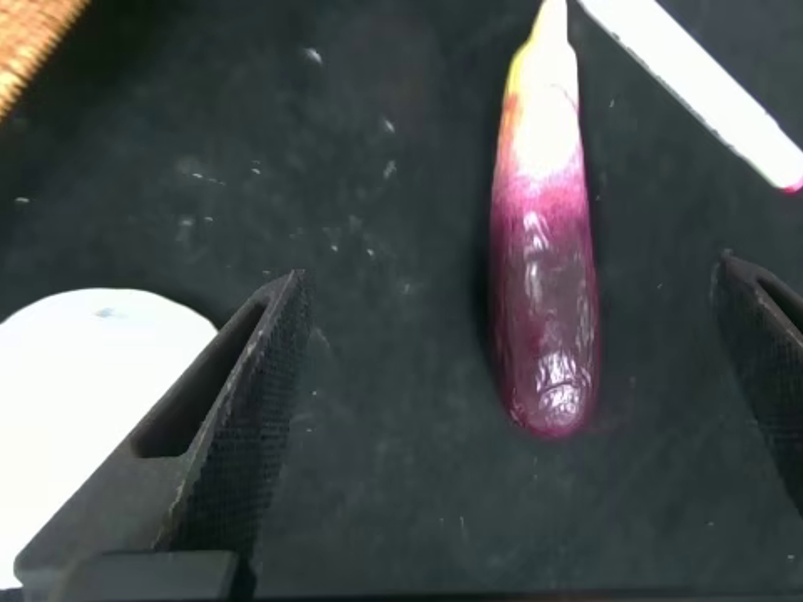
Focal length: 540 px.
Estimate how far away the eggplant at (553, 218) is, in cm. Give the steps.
True span ≈ 3.6 cm
Edges: (490, 221), (589, 217)
Span in the image = √((589 - 490)² + (221 - 217)²) = 99 px
Distance from the camera = focal length · true span / span in the image = 540 · 3.6 / 99 = 19.6 cm
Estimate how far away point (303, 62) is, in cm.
19.7
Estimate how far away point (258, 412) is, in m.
0.094
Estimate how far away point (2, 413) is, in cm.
18.2
